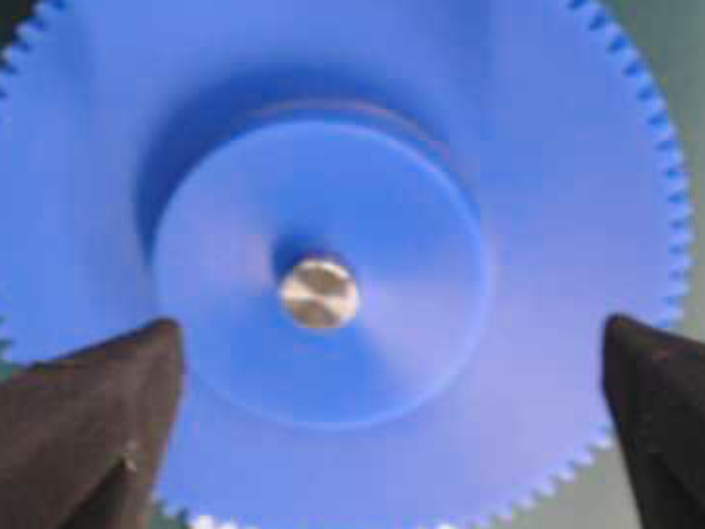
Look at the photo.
The small gear seen at 411,82 sits 183 millimetres from the camera.
Of the spot at 262,471 and the spot at 14,12, the lower depth value goes to the spot at 262,471.
From the viewpoint of this photo, the spot at 655,528 is 139 millimetres away.
The z-distance from the camera to the spot at 36,332 is 210 millimetres.
